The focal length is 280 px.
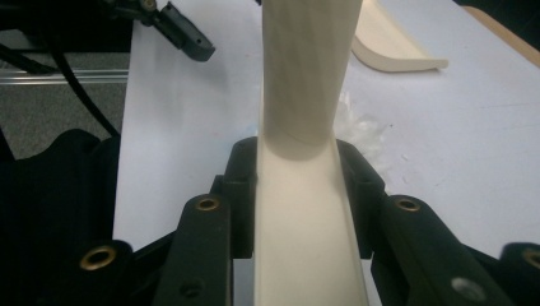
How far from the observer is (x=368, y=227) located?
0.081 metres

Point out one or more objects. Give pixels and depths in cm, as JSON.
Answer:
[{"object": "handle", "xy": [308, 70], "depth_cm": 7.8}]

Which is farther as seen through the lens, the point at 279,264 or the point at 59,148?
the point at 59,148

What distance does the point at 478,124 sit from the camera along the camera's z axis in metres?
0.269

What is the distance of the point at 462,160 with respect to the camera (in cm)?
23.5

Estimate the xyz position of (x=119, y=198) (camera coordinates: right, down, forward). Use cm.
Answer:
(-9.3, 2.8, 17.0)

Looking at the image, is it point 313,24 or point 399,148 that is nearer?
point 313,24

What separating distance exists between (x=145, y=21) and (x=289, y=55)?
0.482 ft

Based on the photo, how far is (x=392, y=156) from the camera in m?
0.225

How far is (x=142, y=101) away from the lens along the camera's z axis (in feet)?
0.732

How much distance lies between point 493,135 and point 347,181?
0.259 metres

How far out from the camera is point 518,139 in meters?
0.264

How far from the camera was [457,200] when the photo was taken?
0.680ft

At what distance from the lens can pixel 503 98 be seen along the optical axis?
0.305m

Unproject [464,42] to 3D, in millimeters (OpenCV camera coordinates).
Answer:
(267, -151, 377)

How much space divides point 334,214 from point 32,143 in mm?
1192

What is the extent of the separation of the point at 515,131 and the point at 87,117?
3.959 feet

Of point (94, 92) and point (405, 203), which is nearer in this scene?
point (405, 203)
